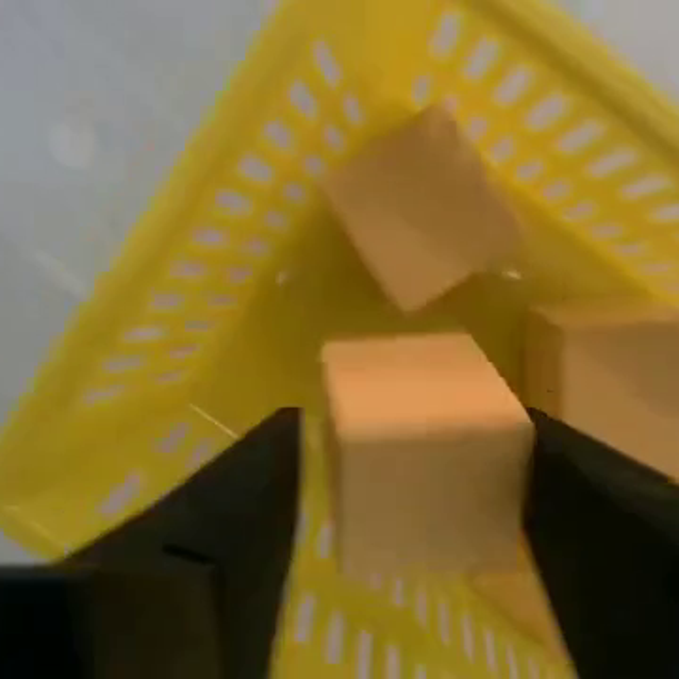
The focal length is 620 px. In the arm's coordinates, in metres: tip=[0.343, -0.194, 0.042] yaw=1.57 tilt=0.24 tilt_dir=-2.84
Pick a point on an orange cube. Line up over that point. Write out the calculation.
Orange cube: at (425, 444)
Where the gripper would land: (421, 438)
Gap right in the image ≈ 0.000 m
Gap up in the image ≈ 0.005 m
Image right, in the arm's axes = (cos(yaw), sin(yaw)) = (cos(1.57), sin(1.57)) = (0.001, 1.000)
Image up, in the arm's axes = (-sin(yaw), cos(yaw)) = (-1.000, 0.001)
Move = gap right × image right + gap up × image up = 0.000 × (0.001, 1.000) + 0.005 × (-1.000, 0.001) = (-0.005, 0.000) m
Target = tip + move = (0.343, -0.194) + (-0.005, 0.000) = (0.338, -0.194) m
Distance to move = √((-0.005)² + 0.000²) = 0.005 m
Lined up before the move (within 0.02 m)? 0.005 < 0.02, so yes
